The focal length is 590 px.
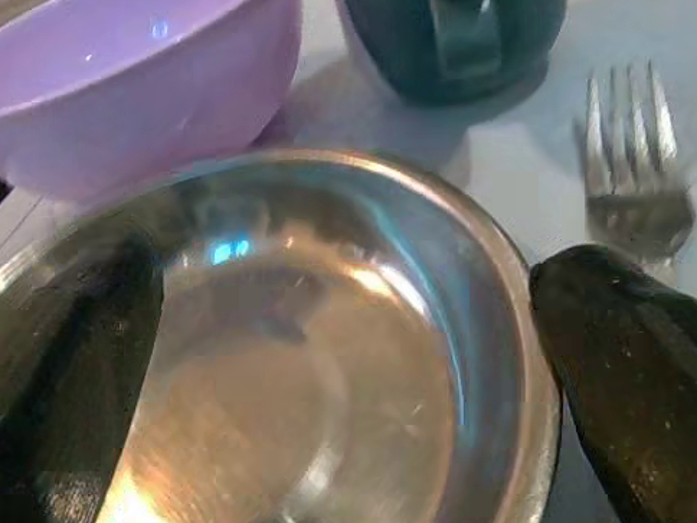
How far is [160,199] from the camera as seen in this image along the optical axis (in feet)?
0.54

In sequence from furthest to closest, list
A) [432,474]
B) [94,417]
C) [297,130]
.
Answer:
[297,130] > [432,474] > [94,417]

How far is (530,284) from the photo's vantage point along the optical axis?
10.5 centimetres

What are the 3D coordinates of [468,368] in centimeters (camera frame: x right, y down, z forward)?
(2.3, 2.1, 11.8)

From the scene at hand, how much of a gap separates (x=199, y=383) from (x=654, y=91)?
0.497ft

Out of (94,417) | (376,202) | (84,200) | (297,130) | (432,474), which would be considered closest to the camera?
(94,417)

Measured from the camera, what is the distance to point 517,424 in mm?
90

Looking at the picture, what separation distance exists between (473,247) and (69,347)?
0.258 feet

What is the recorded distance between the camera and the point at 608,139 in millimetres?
163

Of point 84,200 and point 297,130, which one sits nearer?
point 84,200

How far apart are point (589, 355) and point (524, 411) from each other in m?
0.01

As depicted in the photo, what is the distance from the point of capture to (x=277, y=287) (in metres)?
0.16

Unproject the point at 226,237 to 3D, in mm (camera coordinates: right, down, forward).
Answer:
(-35, -7, 166)

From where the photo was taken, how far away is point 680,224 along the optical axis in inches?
5.38

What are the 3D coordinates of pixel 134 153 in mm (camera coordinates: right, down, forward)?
(-61, -31, 162)

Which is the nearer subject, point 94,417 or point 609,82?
point 94,417

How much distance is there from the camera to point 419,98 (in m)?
0.19

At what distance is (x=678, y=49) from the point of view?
18.9cm

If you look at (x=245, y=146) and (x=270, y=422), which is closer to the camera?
(x=270, y=422)

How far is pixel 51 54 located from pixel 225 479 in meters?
0.20

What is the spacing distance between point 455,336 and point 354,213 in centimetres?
4.1

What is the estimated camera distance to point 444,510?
10.4 centimetres

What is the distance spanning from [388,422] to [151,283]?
0.06m
